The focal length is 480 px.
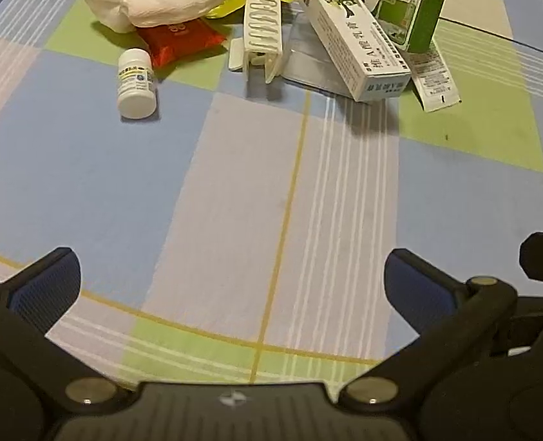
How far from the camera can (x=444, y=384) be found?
6.5 cm

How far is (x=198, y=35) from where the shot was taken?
34.6cm

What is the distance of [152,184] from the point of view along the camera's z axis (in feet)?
1.000

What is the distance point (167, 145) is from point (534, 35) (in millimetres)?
435

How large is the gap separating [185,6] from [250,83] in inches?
3.11

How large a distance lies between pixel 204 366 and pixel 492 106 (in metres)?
0.329

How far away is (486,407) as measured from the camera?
5.9 centimetres

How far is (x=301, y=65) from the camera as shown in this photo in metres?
0.373

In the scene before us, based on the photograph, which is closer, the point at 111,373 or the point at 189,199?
the point at 111,373

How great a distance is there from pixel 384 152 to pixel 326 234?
0.277 feet

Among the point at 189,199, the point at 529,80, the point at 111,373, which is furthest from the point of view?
the point at 529,80

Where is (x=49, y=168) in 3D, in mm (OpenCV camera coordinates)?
(-147, -31, 294)

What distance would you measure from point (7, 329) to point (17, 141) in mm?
269

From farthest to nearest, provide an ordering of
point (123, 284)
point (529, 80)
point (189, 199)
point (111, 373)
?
point (529, 80), point (189, 199), point (123, 284), point (111, 373)

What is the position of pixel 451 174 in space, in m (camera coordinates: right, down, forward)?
(0.140, -0.032, 0.353)

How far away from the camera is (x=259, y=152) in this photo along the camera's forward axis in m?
0.331

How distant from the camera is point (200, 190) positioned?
30.9 centimetres

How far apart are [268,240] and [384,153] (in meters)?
0.116

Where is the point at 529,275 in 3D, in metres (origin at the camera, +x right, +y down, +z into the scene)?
(0.105, 0.026, 0.176)

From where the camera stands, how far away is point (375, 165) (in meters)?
0.343

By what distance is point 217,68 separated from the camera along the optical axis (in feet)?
1.178

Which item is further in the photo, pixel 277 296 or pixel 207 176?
pixel 207 176

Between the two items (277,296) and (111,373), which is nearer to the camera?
(111,373)
